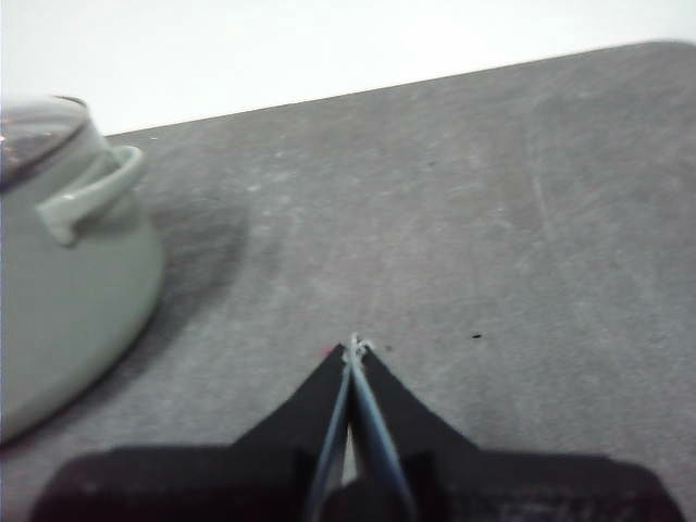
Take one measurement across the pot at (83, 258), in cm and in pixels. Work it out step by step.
Physical size ≈ 18.9 cm
Edges: (82, 103), (82, 388)
Size in the image = 388 - 103 = 285 px
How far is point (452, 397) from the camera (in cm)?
25.8
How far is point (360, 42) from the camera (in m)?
0.675
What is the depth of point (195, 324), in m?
0.346
